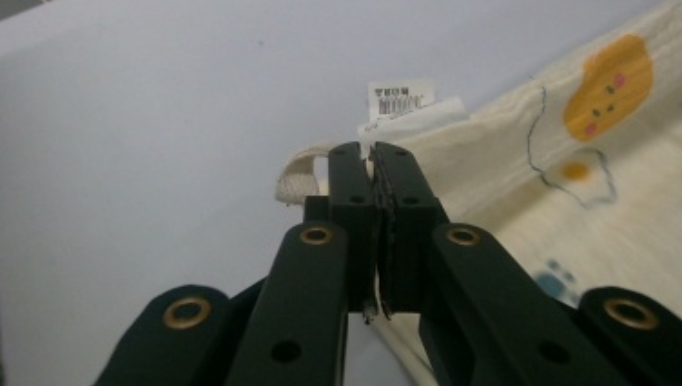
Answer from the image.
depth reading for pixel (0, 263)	15.3 centimeters.
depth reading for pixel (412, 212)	8.3 centimeters.
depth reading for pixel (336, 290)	6.3 centimeters.
